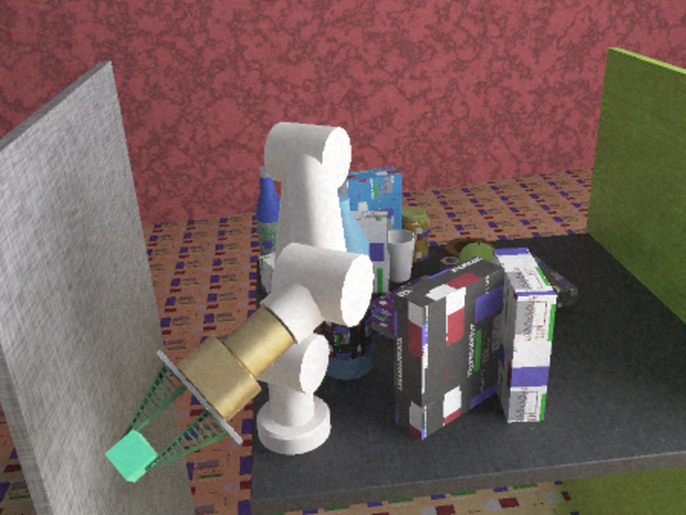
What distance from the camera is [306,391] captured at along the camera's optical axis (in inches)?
37.36

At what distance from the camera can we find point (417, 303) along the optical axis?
91.9 centimetres

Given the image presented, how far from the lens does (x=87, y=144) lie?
1164 millimetres

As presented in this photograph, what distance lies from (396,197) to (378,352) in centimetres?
38.1

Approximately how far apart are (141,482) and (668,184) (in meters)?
1.168

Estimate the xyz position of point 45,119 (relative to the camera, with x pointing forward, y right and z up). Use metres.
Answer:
(0.964, -0.421, 0.194)

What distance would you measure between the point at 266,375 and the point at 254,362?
8.99 inches

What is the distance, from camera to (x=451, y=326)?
3.159ft

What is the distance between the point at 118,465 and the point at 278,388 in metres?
0.308

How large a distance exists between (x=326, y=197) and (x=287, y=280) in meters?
0.134

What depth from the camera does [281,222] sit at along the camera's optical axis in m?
0.931

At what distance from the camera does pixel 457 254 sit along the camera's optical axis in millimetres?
1512

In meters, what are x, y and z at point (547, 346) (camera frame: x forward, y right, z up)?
(0.974, 0.295, -0.128)

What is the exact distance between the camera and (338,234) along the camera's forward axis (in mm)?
814

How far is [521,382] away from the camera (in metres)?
1.001

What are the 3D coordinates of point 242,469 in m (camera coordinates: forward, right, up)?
(2.061, -0.305, -0.643)

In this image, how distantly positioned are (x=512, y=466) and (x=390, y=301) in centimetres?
46.3

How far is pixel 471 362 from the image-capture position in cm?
102.6
